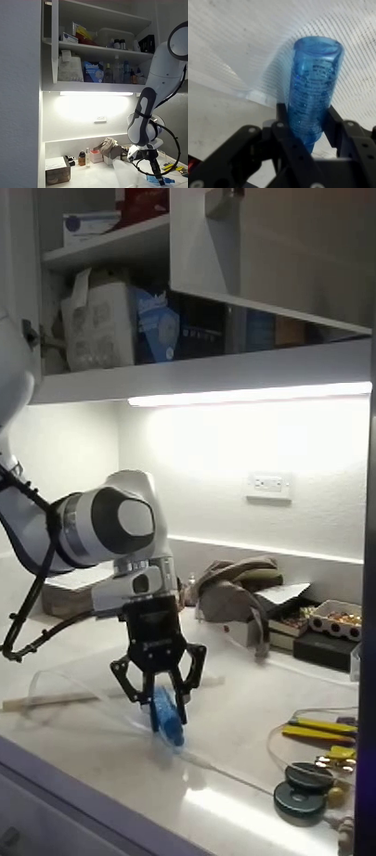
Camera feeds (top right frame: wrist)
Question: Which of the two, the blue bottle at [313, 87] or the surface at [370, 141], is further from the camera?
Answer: The blue bottle at [313, 87]

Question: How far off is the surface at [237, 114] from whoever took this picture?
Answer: 174 mm

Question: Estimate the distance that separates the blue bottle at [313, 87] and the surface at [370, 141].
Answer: 46 mm

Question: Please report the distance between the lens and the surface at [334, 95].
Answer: 178 mm

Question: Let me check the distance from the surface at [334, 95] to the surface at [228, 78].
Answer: 96 mm

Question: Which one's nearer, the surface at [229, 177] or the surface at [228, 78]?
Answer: The surface at [229, 177]

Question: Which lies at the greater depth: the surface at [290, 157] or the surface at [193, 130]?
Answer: The surface at [193, 130]

